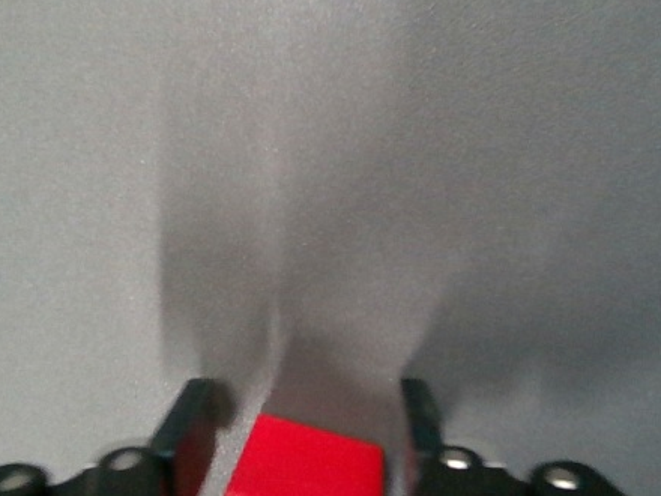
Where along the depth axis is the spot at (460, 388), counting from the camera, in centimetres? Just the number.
15.7
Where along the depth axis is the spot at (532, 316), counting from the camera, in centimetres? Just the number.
15.0
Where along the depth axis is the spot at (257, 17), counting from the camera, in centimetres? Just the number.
14.4
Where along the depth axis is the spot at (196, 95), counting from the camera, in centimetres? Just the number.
14.9
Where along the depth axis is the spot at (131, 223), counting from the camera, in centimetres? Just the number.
15.3
